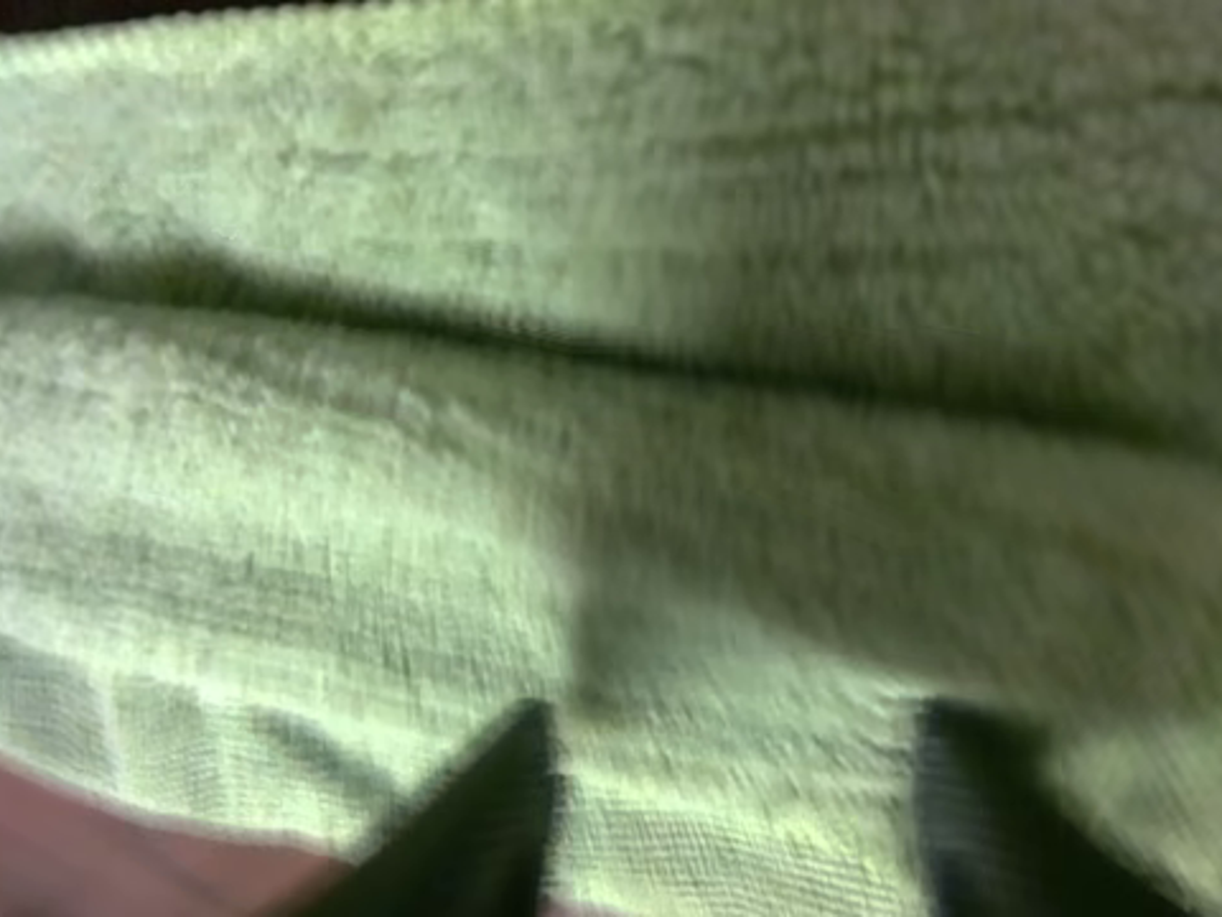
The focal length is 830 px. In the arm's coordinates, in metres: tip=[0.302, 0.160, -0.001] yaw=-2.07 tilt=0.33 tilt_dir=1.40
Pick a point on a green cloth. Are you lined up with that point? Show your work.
Green cloth: at (721, 370)
Spot straight below the gripper: (749, 701)
Gap right in the picture ≈ -0.006 m
Gap up in the picture ≈ 0.041 m
Picture right, in the arm's axes = (cos(yaw), sin(yaw)) = (cos(-2.07), sin(-2.07)) = (-0.479, -0.878)
Picture up, in the arm's axes = (-sin(yaw), cos(yaw)) = (0.878, -0.479)
Move = gap right × picture right + gap up × picture up = -0.006 × (-0.479, -0.878) + 0.041 × (0.878, -0.479) = (0.039, -0.014) m
Target = tip + move = (0.302, 0.160) + (0.039, -0.014) = (0.341, 0.146) m
Distance to move = √(0.039² + (-0.014)²) = 0.041 m
Lined up (within 0.02 m)? 0.041 ≥ 0.02, so no
